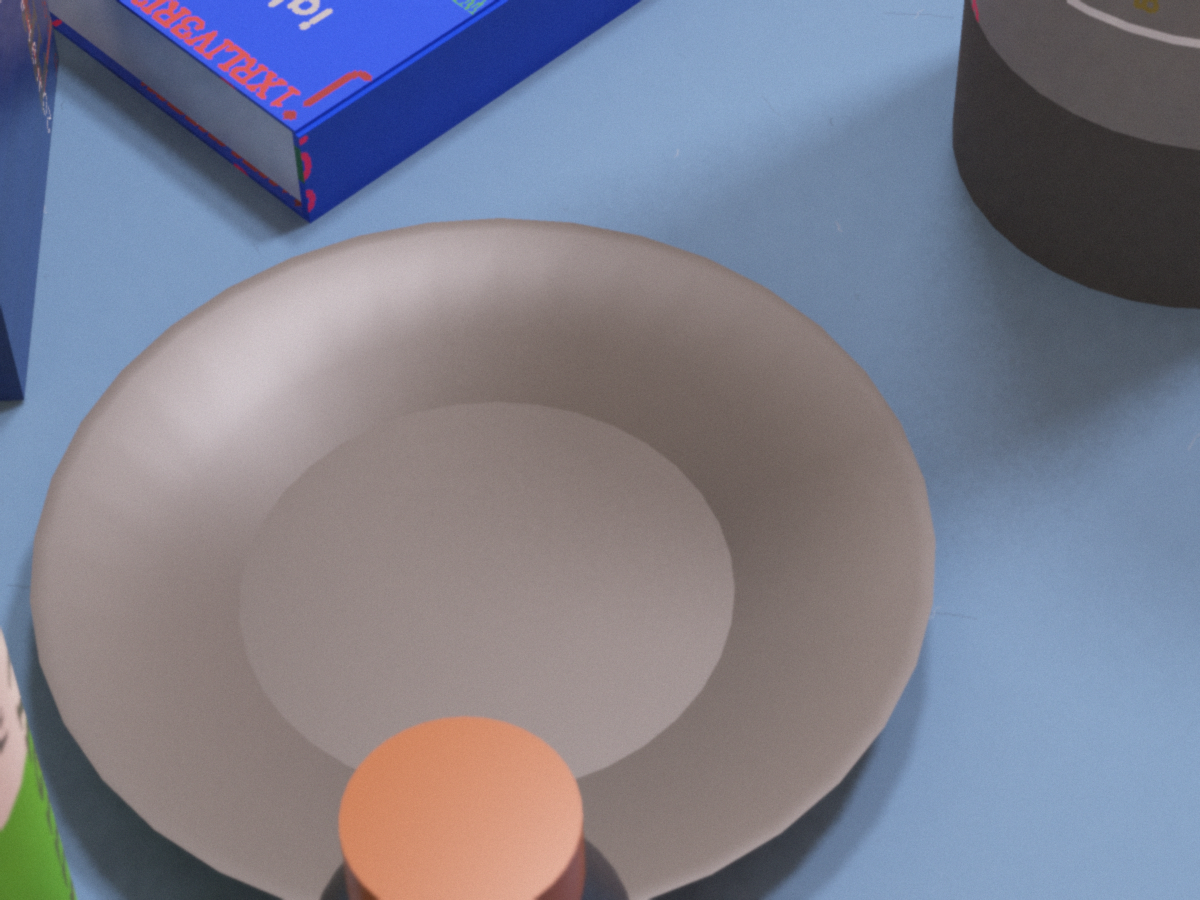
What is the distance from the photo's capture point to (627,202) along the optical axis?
0.571m

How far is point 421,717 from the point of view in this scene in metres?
0.490

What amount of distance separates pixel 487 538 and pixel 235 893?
0.256 ft

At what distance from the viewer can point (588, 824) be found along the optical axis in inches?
18.42

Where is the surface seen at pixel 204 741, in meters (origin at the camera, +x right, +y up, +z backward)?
(-0.063, -0.046, -0.479)

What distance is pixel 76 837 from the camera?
1.578 ft

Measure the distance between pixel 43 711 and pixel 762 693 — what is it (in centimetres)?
11.9

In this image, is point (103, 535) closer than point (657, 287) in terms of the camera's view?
Yes

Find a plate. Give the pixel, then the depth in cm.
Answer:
(484, 546), 51.3 cm

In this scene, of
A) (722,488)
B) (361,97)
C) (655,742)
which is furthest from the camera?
(361,97)

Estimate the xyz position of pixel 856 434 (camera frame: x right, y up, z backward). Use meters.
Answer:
(0.044, 0.003, -0.512)

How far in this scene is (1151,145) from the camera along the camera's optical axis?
20.59 inches

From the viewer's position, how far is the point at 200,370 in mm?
526

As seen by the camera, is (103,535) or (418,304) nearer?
(103,535)

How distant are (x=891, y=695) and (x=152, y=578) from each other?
0.408 ft

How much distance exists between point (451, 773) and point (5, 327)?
0.185 meters

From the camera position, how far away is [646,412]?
0.529 m

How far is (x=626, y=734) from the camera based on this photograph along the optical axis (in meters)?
0.487
